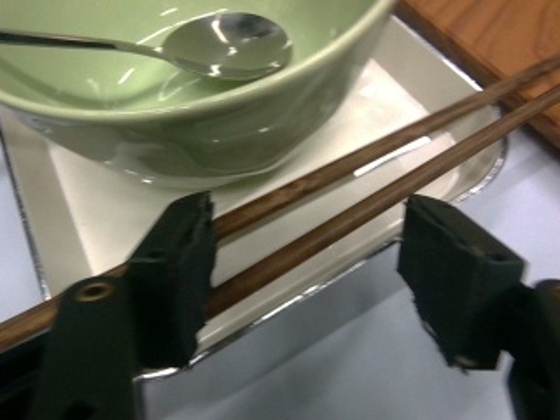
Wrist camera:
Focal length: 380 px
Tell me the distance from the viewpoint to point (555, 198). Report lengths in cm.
~12.9 cm
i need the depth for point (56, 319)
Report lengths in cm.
~6.1 cm
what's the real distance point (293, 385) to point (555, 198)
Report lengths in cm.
~10.6 cm
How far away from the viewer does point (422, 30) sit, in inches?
~6.1 in
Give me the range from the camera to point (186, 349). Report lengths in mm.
~73 mm
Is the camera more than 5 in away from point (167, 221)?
No
